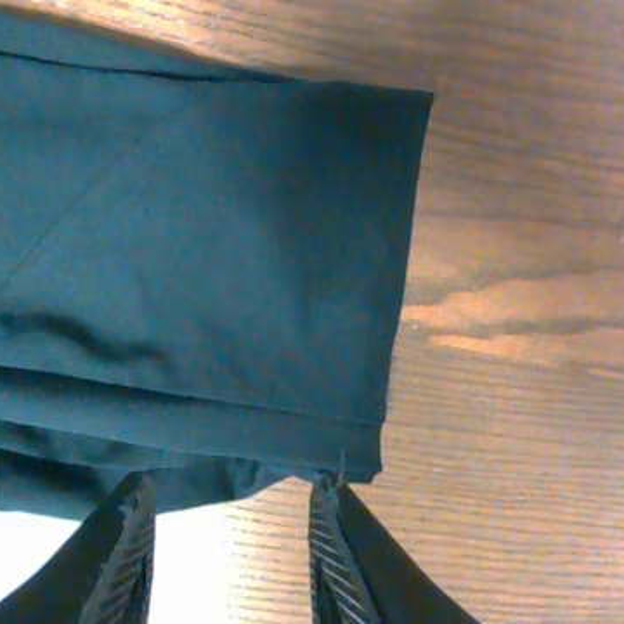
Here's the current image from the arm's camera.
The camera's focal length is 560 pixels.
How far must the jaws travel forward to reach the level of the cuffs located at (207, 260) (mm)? About 135 millimetres, forward only.
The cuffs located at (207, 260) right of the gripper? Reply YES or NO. NO.
